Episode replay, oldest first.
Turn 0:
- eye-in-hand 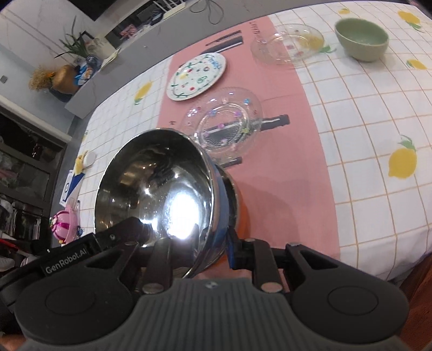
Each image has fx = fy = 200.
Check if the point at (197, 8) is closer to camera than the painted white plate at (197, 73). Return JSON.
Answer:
{"estimate": false}
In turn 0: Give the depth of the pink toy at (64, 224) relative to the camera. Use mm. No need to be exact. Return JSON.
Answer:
{"estimate_mm": 412}
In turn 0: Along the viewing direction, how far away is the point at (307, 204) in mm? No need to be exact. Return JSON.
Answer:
{"estimate_mm": 212}
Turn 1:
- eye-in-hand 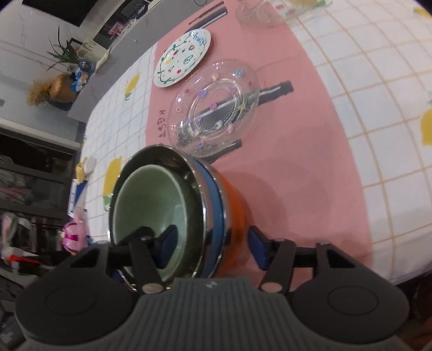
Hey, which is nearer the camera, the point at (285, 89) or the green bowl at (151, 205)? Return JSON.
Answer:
{"estimate": "green bowl at (151, 205)"}
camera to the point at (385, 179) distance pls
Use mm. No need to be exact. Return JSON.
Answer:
{"estimate_mm": 127}
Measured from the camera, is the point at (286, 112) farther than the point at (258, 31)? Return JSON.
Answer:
{"estimate": false}
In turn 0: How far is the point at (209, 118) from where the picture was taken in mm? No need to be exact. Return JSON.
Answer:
{"estimate_mm": 331}
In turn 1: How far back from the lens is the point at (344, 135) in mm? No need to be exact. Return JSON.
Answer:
{"estimate_mm": 156}
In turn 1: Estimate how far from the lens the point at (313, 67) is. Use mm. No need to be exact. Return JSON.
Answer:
{"estimate_mm": 182}
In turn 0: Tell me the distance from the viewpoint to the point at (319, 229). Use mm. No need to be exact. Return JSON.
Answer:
{"estimate_mm": 196}
